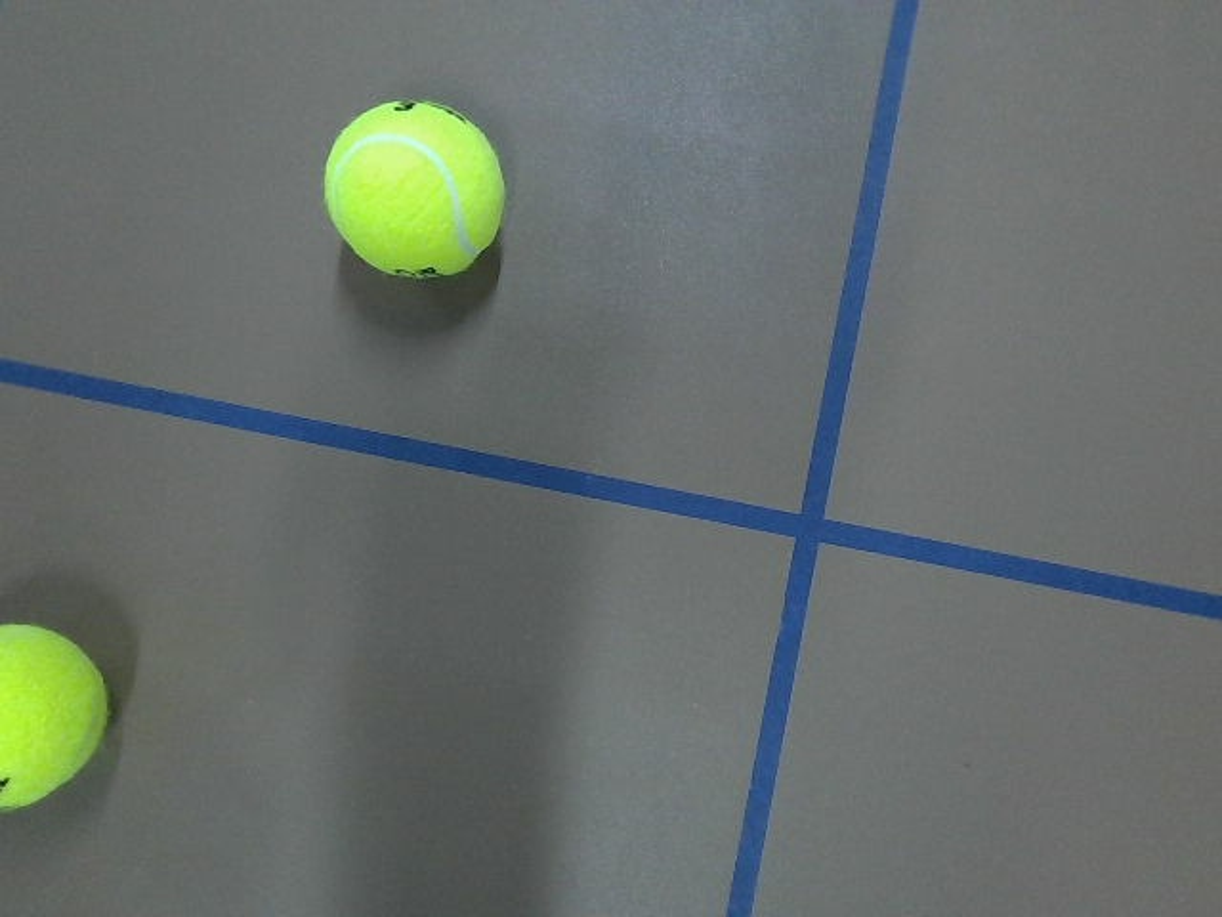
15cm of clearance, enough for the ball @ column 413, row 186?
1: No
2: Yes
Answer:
2
